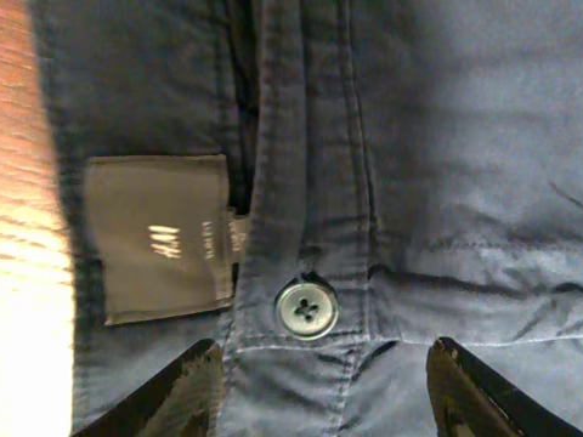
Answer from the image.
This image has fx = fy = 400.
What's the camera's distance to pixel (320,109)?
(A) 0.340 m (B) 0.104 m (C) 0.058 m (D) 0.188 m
B
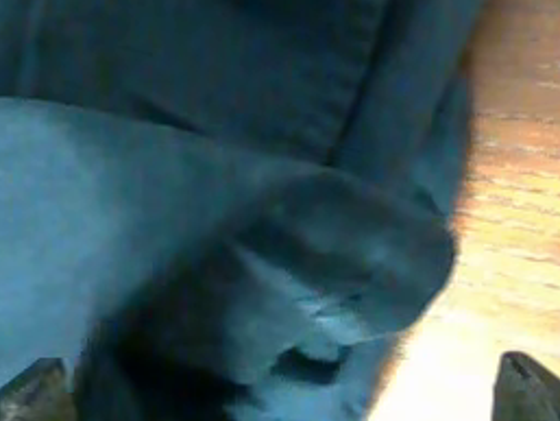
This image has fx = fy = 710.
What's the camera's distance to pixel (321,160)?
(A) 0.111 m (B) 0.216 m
B
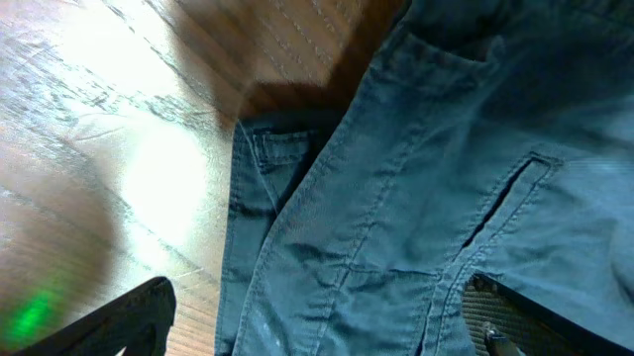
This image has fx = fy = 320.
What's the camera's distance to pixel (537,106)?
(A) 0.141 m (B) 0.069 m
A
